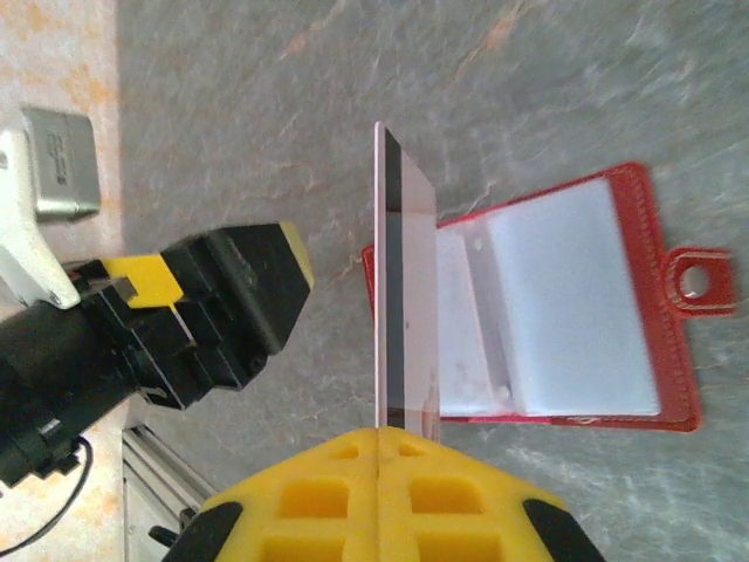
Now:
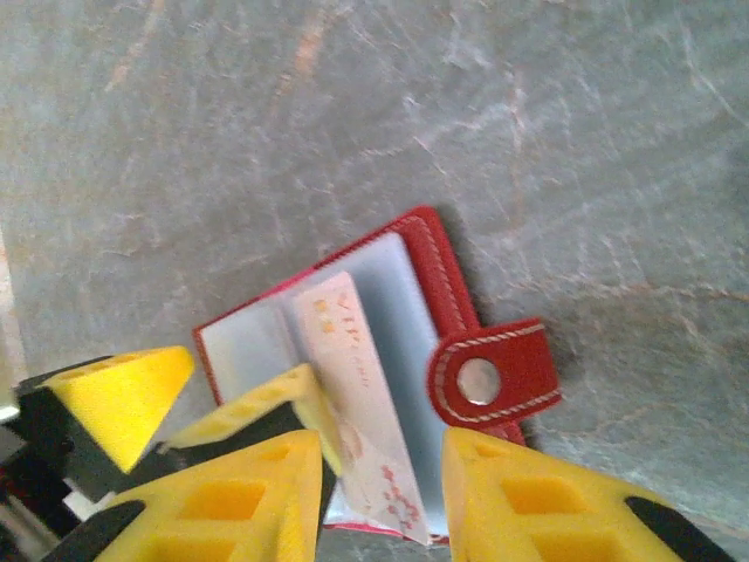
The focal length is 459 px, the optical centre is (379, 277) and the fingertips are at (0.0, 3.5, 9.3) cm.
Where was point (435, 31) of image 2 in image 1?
[621, 21]
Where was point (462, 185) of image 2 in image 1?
[628, 133]
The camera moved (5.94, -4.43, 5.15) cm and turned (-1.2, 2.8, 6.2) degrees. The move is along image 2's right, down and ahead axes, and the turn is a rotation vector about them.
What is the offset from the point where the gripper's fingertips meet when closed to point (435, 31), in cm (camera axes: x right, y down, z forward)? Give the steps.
In image 1: (621, 21)
Lens distortion: small
Without the rotation = (621, 21) rotated by (1.2, -2.8, -6.2) degrees = (567, -9)
Parallax in x = 567 - 435 = 132 px
Pixels from centre = 567 - 379 = 188 px
Depth = (focal length * move right - pixels from centre * move ahead) / parallax = (459 * 5.94 - 188 * 5.15) / 132 = (2726.46 - 968.2) / 132 = 1758.26 / 132 = 13.3 cm
Right of the camera = (x - centre x) * depth / focal length = (435 - 379) * 13.3 / 459 = 1.6 cm
Down from the camera = (y - centre y) * depth / focal length = (31 - 277) * 13.3 / 459 = -7.1 cm
Offset = (right, down, depth) - fingertips = (1.6, -7.1, 13.3) - (0.0, 3.5, 9.3) = (1.6, -10.6, 4.0) cm
If I closed now, would that point be between the fingertips? no
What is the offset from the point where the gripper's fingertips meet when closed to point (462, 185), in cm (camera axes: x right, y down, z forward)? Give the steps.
In image 1: (628, 133)
Lens distortion: small
Without the rotation = (628, 133) rotated by (1.2, -2.8, -6.2) degrees = (584, 101)
Parallax in x = 584 - 462 = 122 px
Pixels from centre = 584 - 379 = 205 px
Depth = (focal length * move right - pixels from centre * move ahead) / parallax = (459 * 5.94 - 205 * 5.15) / 122 = (2726.46 - 1055.75) / 122 = 1670.71 / 122 = 13.7 cm
Right of the camera = (x - centre x) * depth / focal length = (462 - 379) * 13.7 / 459 = 2.5 cm
Down from the camera = (y - centre y) * depth / focal length = (185 - 277) * 13.7 / 459 = -2.7 cm
Offset = (right, down, depth) - fingertips = (2.5, -2.7, 13.7) - (0.0, 3.5, 9.3) = (2.5, -6.2, 4.4) cm
If I closed now, would that point be between the fingertips? no
